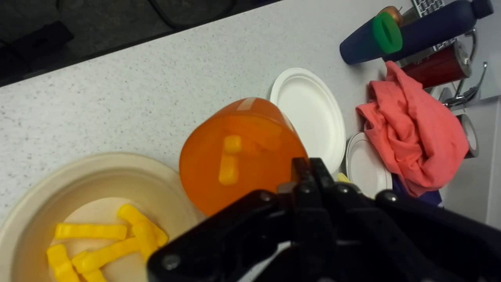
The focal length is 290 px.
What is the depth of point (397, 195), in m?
0.120
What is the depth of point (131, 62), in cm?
30.0
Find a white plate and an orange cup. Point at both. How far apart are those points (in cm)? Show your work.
White plate: at (303, 99), depth ~ 47.9 cm
Orange cup: at (240, 148), depth ~ 17.6 cm
Offset in the image plane ~ 11.9 cm
Depth offset = 47.9 - 17.6 = 30.3 cm
Straight-line distance = sqrt(offset in the image plane**2 + depth offset**2) = sqrt(11.9**2 + 30.3**2) = 32.6 cm
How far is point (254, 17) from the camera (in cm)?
44.5
